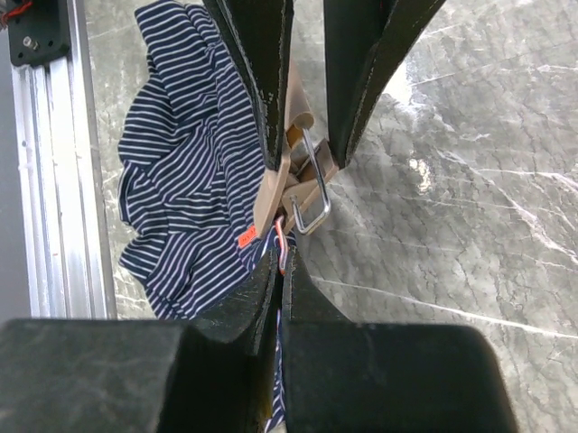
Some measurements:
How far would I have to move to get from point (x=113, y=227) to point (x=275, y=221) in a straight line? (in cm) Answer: around 23.1 cm
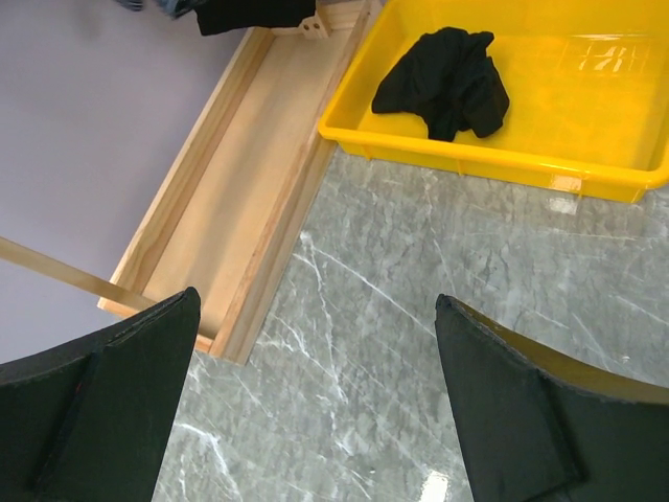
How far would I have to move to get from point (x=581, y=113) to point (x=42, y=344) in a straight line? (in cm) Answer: around 73.5 cm
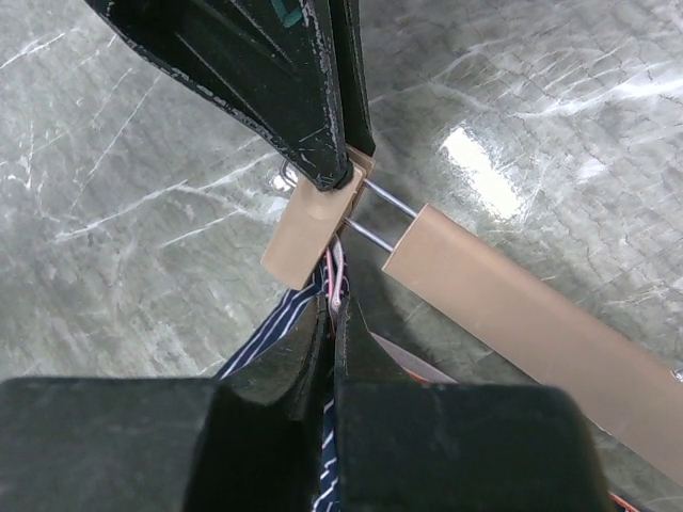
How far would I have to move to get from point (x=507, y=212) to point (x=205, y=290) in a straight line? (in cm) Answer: around 16.0 cm
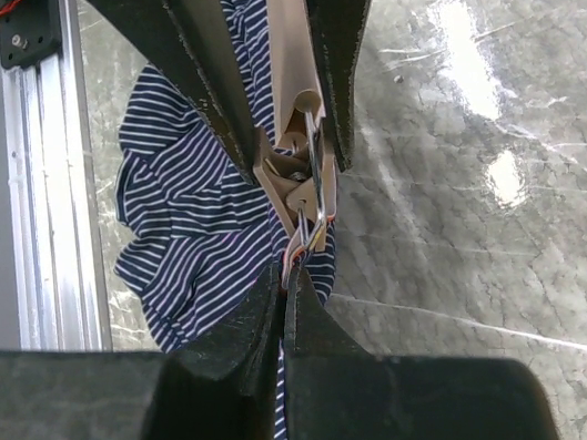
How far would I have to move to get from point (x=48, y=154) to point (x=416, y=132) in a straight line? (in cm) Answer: around 31.8 cm
